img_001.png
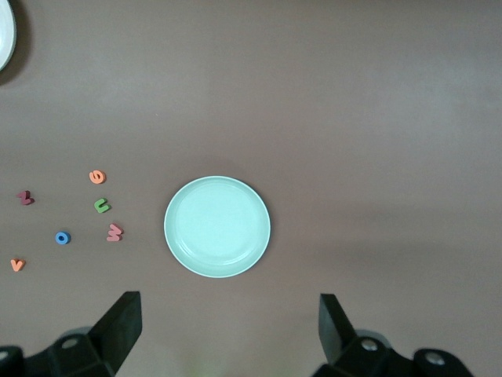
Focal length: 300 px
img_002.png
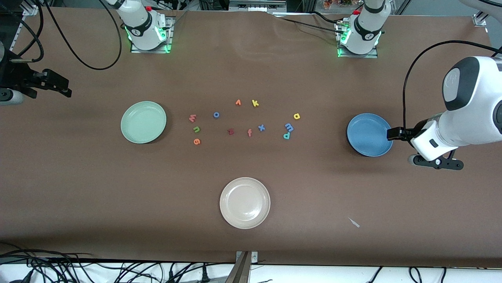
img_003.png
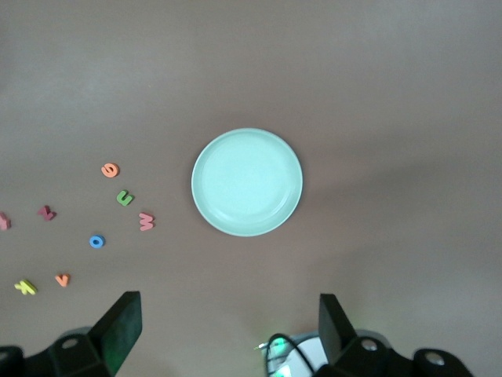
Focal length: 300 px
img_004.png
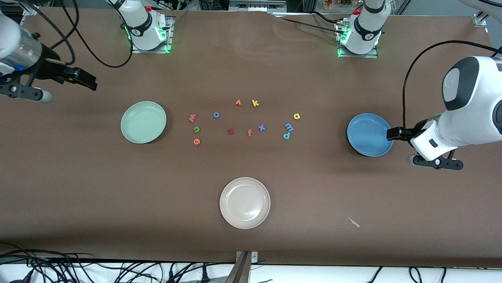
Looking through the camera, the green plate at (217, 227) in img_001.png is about 58.7 centimetres away.
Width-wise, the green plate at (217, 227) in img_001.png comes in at 20.0 centimetres.
